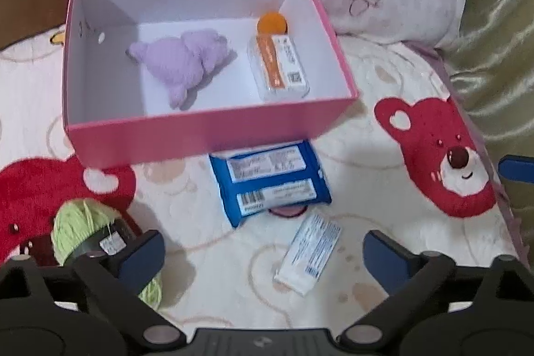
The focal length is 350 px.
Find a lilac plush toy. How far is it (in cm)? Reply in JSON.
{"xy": [182, 60], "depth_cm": 38.5}
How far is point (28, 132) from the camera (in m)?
0.338
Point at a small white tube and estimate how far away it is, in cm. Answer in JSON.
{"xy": [310, 254], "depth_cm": 35.5}
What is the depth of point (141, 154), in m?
0.343
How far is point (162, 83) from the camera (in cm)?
40.7
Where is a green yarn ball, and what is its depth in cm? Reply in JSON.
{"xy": [81, 233], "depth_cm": 26.1}
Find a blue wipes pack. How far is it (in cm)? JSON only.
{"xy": [270, 181], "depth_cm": 37.7}
